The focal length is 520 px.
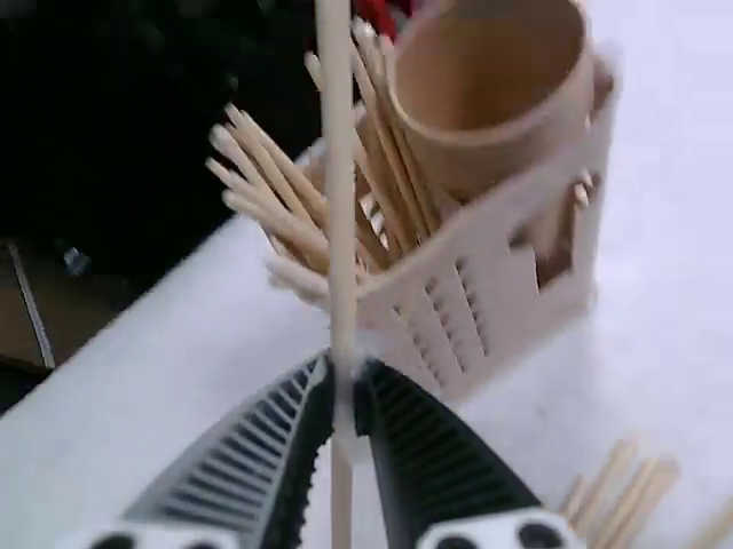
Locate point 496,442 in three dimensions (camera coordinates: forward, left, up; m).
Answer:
(0.296, -0.074, -0.094)

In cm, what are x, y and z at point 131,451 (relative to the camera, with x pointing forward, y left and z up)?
(38.1, 17.3, -12.8)

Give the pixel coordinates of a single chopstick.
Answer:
(337, 172)

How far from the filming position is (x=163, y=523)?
0.078m

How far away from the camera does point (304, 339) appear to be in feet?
1.223

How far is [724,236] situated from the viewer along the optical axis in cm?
30.5

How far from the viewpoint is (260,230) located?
1.449 ft

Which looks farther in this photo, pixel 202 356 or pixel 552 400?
pixel 202 356

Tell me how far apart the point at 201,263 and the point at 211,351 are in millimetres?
89

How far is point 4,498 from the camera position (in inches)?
15.80

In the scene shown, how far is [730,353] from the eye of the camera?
280 millimetres

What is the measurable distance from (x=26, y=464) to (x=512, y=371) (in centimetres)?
38.1

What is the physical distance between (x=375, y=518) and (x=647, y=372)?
6.83 inches

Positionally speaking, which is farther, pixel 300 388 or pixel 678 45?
pixel 678 45

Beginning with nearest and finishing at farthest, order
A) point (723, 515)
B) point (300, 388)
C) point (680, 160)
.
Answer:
1. point (300, 388)
2. point (723, 515)
3. point (680, 160)

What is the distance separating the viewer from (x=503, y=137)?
17.9 centimetres

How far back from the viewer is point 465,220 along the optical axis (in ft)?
0.631

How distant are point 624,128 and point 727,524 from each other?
24.8cm
